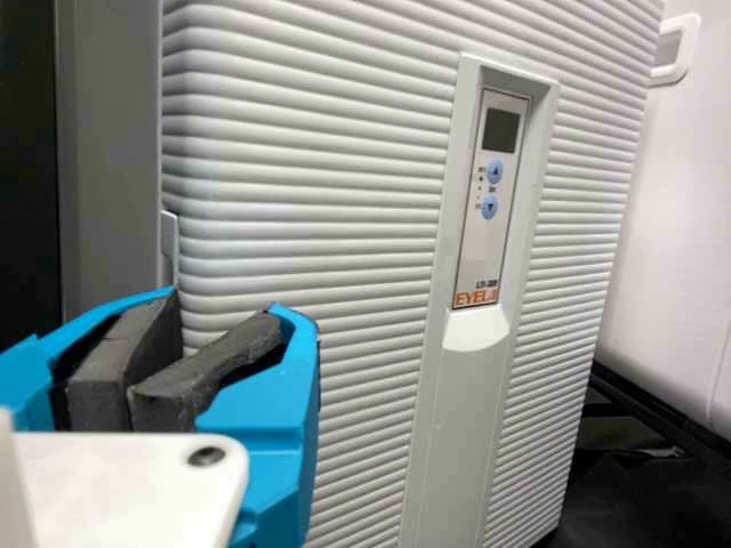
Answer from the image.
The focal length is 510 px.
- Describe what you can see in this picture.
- A blue gripper with dark grey pads is in front of a pale ribbed appliance that has a narrow panel with a small screen and two blue buttons.
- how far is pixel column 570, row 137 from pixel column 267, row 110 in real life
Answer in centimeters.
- 19.9 cm
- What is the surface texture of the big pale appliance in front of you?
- It is covered in raised horizontal ridges.
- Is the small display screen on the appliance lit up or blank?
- It looks blank.
